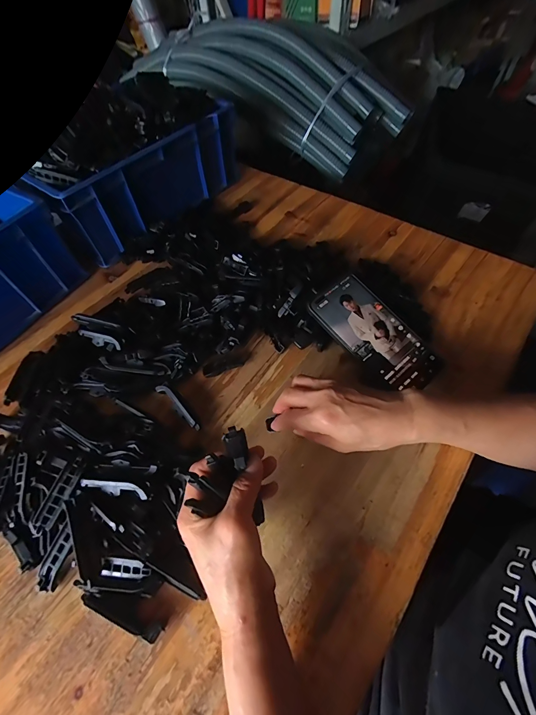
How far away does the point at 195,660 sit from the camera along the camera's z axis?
25.8 centimetres

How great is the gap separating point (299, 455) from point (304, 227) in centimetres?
38.5

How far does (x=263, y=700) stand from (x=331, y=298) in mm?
353

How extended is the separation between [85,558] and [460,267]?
22.67 inches

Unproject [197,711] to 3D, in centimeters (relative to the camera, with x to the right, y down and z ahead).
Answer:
(-5.3, 26.7, 24.2)

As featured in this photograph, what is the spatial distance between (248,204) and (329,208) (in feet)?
0.470

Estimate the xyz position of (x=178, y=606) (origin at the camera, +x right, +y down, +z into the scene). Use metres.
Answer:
(-0.077, 0.215, 0.279)

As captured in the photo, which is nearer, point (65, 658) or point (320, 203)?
point (65, 658)

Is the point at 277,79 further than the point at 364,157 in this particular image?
No

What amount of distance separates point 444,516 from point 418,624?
118mm

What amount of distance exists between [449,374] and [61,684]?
459mm

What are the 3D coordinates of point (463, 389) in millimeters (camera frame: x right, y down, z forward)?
(220, 36, 362)

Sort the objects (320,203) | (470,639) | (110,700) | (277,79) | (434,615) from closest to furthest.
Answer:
(470,639)
(110,700)
(434,615)
(320,203)
(277,79)

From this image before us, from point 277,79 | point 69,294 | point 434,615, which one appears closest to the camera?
point 434,615

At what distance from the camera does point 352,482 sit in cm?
32.6

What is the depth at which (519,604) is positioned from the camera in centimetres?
18.6

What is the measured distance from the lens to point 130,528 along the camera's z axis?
285mm

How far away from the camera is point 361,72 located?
2.208 ft

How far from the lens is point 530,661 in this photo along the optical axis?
16.5 cm

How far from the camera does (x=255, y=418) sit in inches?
14.54

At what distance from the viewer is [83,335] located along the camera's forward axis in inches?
16.29

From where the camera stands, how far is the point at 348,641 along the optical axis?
10.22 inches
